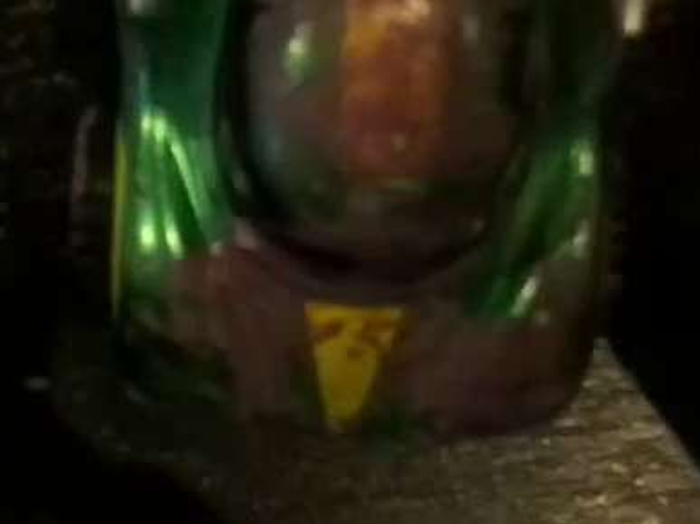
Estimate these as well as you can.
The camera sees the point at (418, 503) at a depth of 7.1 in.
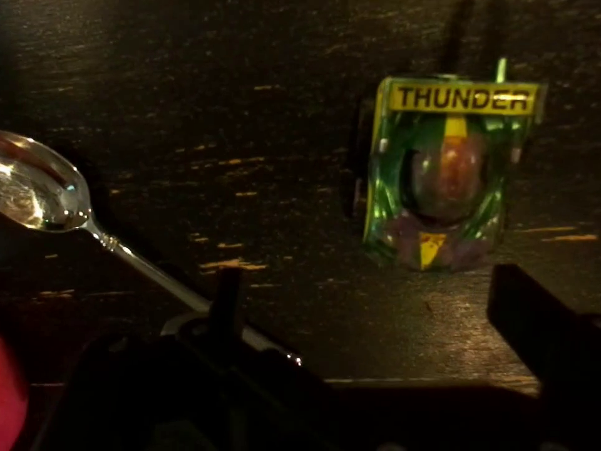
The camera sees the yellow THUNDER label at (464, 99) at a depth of 6.1 in.
